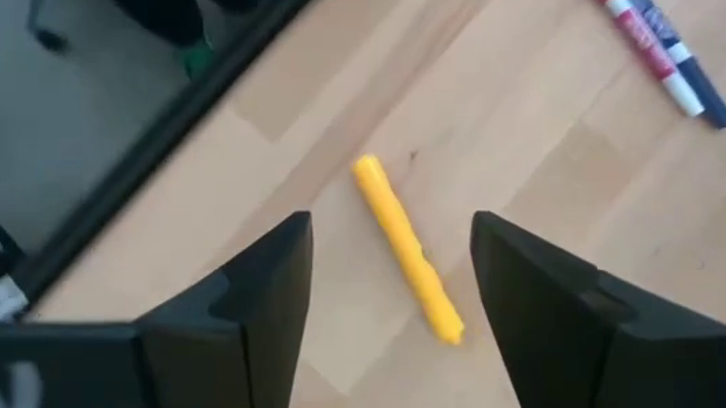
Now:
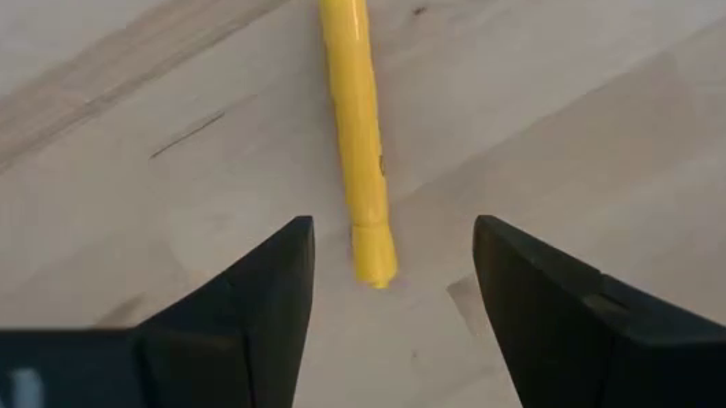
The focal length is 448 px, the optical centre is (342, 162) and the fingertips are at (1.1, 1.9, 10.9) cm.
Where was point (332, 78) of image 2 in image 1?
[374, 211]
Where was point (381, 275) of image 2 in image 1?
[453, 332]
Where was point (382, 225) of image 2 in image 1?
[441, 295]
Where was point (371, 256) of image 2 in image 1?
[440, 319]
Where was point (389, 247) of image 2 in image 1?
[451, 309]
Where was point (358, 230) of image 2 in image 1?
[426, 304]
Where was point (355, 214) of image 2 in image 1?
[419, 293]
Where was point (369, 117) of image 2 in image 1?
[404, 228]
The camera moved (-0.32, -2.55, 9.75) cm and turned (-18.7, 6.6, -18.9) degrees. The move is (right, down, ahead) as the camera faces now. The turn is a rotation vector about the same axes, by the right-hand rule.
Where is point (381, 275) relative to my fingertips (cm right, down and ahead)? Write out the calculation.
Match in image 1: (453, 332)
Lens distortion: small
With the camera's turn undone = (453, 332) rotated by (18.7, -6.6, 18.9) degrees = (361, 195)
Shift in y = 195 - 275 = -80 px
Pixels from centre = 195 - 162 = 33 px
Depth = (focal length × move down - pixels from centre × move ahead) / shift = (448 × (-2.55) - 33 × 9.75) / (-80) = (-1142.4 - 321.75) / (-80) = -1464.15 / (-80) = 18.3 cm
Right of the camera = (x - centre x) × depth / focal length = (381 - 342) × 18.3 / 448 = 1.6 cm
Down from the camera = (y - centre y) × depth / focal length = (275 - 162) × 18.3 / 448 = 4.6 cm
Offset = (right, down, depth) - fingertips = (1.6, 4.6, 18.3) - (1.1, 1.9, 10.9) = (0.5, 2.7, 7.4) cm
Between the fingers? no
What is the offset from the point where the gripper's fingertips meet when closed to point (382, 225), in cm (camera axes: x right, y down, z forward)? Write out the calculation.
Match in image 1: (441, 295)
Lens distortion: small
With the camera's turn undone = (441, 295) rotated by (18.7, -6.6, 18.9) degrees = (363, 162)
Shift in y = 162 - 225 = -63 px
Pixels from centre = 162 - 162 = 0 px
Depth = (focal length × move down - pixels from centre × move ahead) / shift = (448 × (-2.55) - 0 × 9.75) / (-63) = (-1142.4 - 0) / (-63) = -1142.4 / (-63) = 18.1 cm
Right of the camera = (x - centre x) × depth / focal length = (382 - 342) × 18.1 / 448 = 1.6 cm
Down from the camera = (y - centre y) × depth / focal length = (225 - 162) × 18.1 / 448 = 2.5 cm
Offset = (right, down, depth) - fingertips = (1.6, 2.5, 18.1) - (1.1, 1.9, 10.9) = (0.5, 0.6, 7.2) cm
Between the fingers? no
